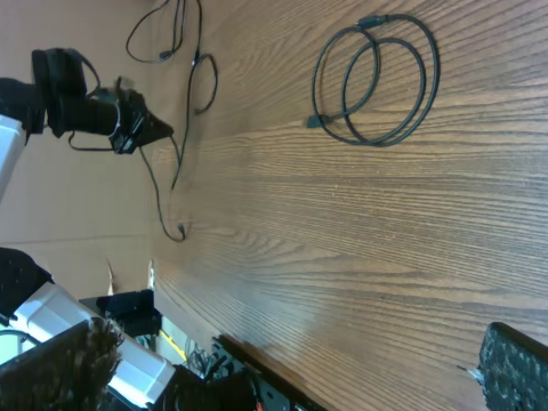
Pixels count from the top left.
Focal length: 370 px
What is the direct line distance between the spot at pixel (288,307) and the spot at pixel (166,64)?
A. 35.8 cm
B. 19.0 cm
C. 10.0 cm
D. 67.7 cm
D
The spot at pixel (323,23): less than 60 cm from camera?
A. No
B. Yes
B
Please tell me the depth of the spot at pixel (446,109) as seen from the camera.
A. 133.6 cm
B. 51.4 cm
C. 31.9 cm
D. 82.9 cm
C
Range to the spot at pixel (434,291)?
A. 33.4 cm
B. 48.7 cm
A
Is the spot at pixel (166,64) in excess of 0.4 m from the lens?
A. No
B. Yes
B
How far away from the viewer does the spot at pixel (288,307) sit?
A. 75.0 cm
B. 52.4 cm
B
